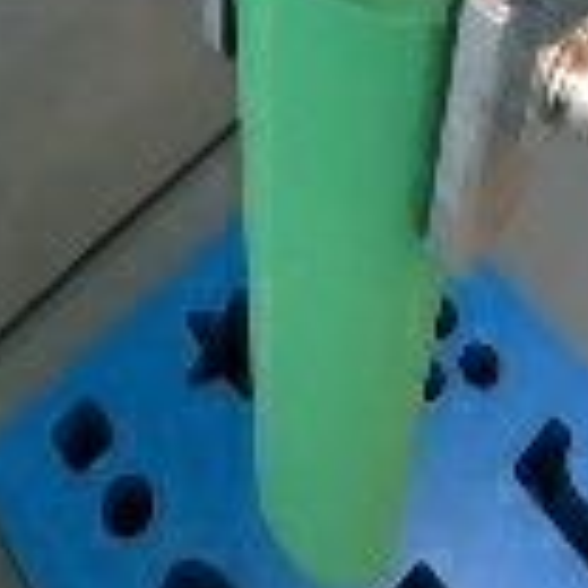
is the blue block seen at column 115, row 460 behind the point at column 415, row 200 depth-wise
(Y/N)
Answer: Y
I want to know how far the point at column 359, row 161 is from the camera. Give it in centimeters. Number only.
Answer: 13.8
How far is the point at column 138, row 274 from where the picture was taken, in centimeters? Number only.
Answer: 47.7
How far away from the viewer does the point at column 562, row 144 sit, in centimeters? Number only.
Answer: 52.0
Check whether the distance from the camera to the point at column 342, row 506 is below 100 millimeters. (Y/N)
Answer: N
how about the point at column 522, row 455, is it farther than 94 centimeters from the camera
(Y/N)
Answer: N
